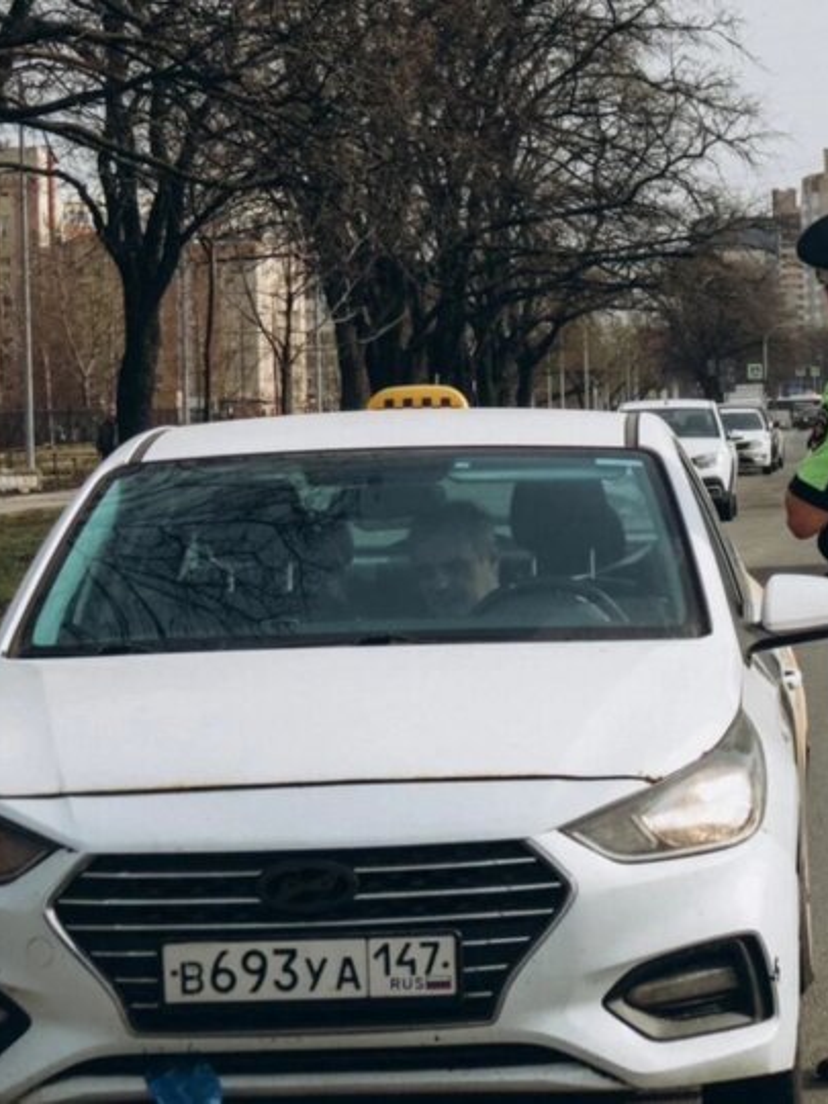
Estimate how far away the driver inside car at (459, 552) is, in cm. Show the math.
Edges: (453, 501), (453, 617)
True size ≈ 26.1 cm
Size in the image = 617 − 501 = 116 px
Focal length ≈ 2920 px
Depth = focal length × true size / size in the image = 2920 × 26.1 / 116 = 657.0 cm
